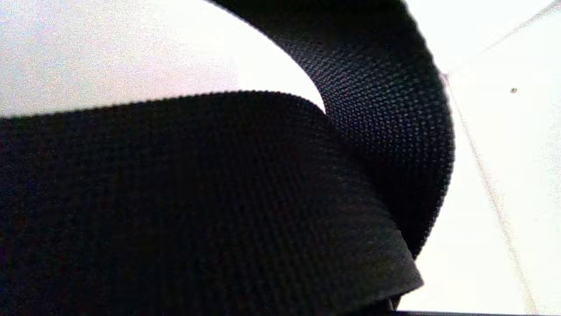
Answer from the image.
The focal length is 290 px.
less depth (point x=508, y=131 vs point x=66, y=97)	point x=66, y=97
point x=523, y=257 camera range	0.459m
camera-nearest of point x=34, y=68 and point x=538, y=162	point x=34, y=68
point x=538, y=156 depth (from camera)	0.467m
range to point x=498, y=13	0.445m
